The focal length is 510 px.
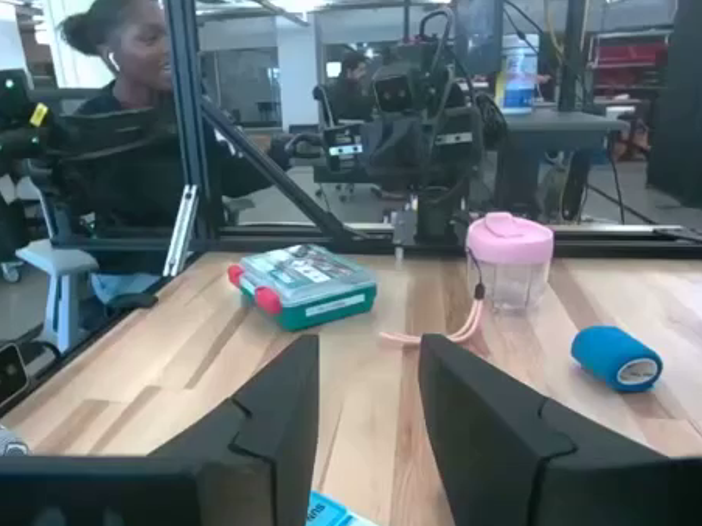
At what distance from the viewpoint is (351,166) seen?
1.975 feet

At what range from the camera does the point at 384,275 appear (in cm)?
68.3

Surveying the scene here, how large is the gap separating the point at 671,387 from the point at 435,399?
1.396 ft

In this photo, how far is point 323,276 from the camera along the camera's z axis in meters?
0.553

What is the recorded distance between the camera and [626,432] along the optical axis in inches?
14.80

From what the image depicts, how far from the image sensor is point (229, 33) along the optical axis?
3713 mm

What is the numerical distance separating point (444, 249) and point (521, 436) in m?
0.698

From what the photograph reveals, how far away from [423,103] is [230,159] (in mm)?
356

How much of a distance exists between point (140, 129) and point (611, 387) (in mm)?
764

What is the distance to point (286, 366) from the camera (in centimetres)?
8.6

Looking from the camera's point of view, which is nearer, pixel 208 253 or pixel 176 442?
pixel 176 442

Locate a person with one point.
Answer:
[134,92]

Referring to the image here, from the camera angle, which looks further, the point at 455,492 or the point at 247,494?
the point at 455,492

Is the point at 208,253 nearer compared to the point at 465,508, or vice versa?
the point at 465,508

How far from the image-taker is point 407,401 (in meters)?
0.414

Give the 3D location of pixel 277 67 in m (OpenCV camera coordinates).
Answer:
(-0.554, -1.457, 3.730)

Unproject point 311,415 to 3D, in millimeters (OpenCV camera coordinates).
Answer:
(-7, 26, 85)

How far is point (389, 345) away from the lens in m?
0.502
